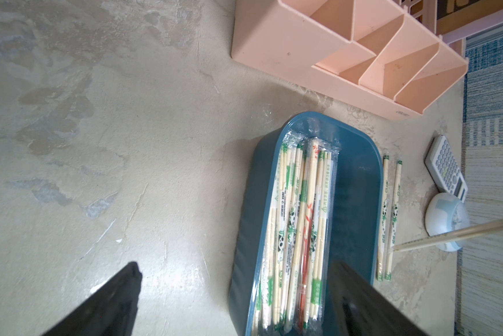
Prompt: Give the straight-line distance between the box at column 356, row 180 and the tool tip. I need it in cm.
Response: Around 22.4 cm to the box at column 356, row 180.

